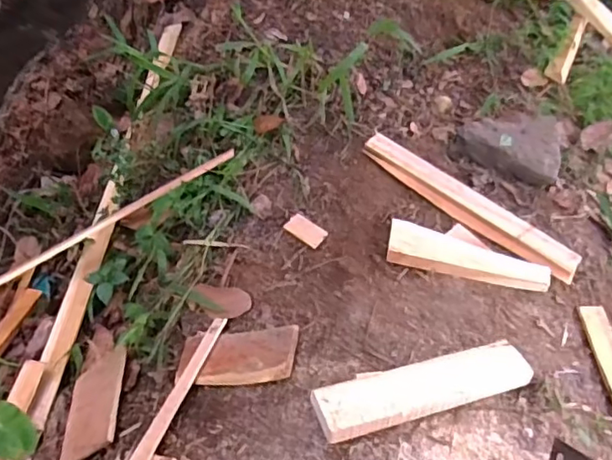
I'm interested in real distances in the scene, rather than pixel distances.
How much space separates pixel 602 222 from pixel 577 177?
3.62 inches

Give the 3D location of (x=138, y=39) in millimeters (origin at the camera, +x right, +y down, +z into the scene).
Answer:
(-527, -598, 1802)

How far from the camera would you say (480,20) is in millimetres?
1196

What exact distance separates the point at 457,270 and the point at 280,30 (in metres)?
0.651

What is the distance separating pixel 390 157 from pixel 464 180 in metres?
0.137

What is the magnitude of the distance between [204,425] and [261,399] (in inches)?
3.51

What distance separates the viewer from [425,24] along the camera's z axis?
1.181 meters

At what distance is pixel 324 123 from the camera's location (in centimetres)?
106.4

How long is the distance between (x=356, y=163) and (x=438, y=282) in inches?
10.60

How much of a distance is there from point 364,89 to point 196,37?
0.417 meters

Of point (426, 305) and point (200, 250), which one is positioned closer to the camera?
point (426, 305)

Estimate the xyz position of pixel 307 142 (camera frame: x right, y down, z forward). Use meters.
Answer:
(0.002, -0.162, 1.057)

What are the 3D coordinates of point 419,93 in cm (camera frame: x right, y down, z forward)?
(21.9, -26.3, 110.4)

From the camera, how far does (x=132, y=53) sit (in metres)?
1.160

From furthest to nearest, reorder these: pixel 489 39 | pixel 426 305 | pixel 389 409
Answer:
1. pixel 489 39
2. pixel 426 305
3. pixel 389 409

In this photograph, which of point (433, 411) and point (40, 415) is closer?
point (433, 411)

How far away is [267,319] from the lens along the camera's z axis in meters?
0.873

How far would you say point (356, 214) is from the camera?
97.2cm

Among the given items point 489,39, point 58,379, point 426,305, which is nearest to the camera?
point 426,305

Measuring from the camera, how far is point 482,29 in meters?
1.187

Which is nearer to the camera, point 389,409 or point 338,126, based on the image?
point 389,409

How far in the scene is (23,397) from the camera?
0.937 metres

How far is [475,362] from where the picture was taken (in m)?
0.745
